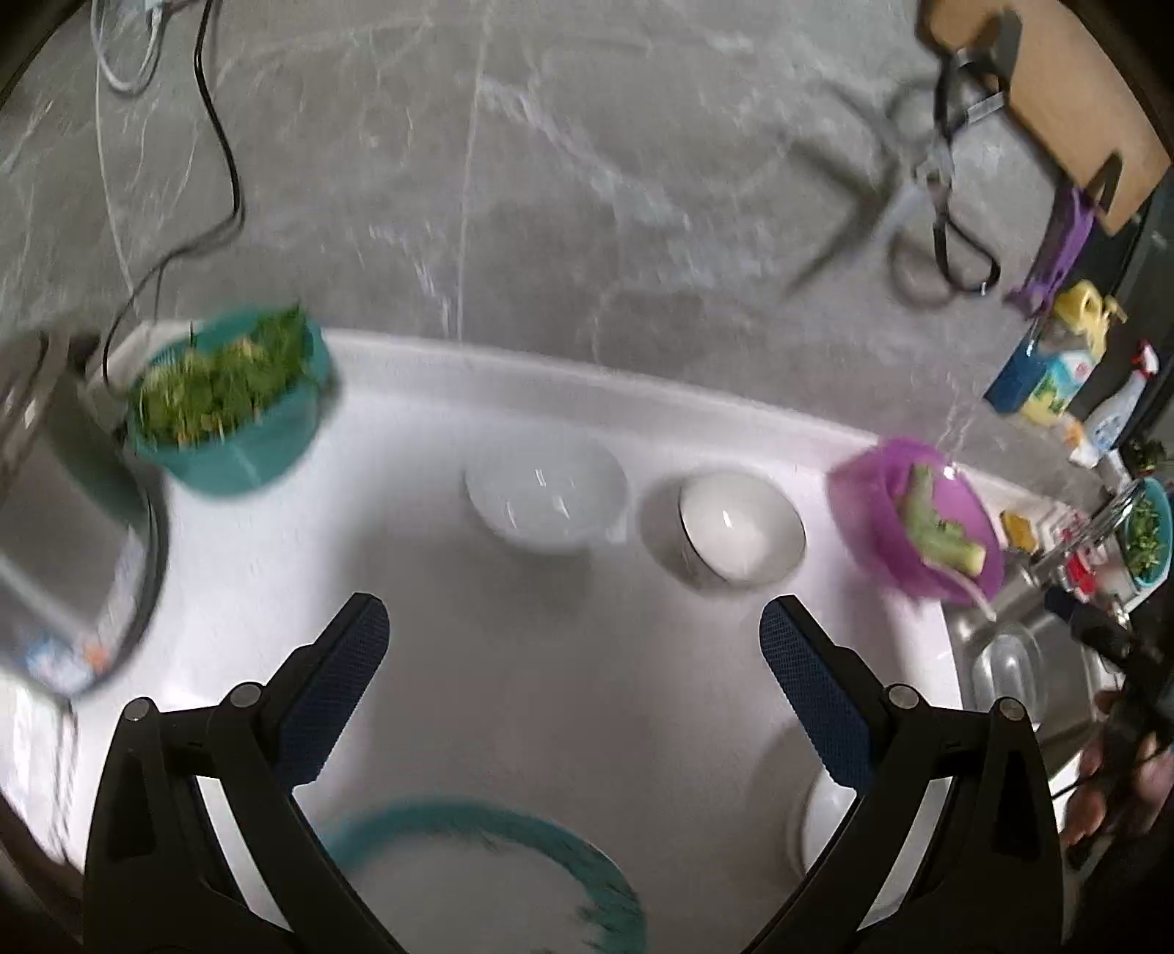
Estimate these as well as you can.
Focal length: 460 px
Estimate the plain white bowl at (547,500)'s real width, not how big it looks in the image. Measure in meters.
I'd say 0.131 meters.
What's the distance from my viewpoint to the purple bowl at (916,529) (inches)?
13.5 inches or so.
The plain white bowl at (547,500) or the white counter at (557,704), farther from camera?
The plain white bowl, it's more distant.
